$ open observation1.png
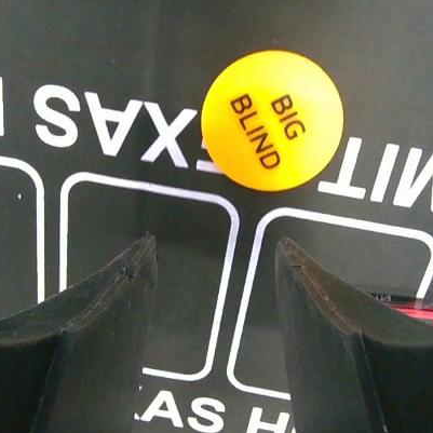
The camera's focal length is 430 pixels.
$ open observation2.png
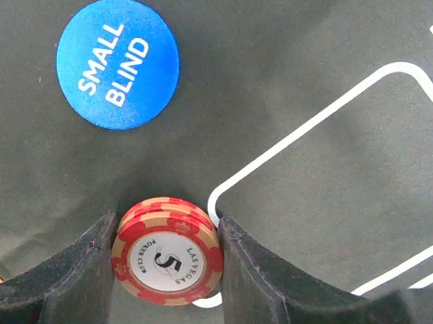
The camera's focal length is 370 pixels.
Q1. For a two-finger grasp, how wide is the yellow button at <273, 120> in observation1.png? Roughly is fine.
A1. Roughly 5 centimetres.

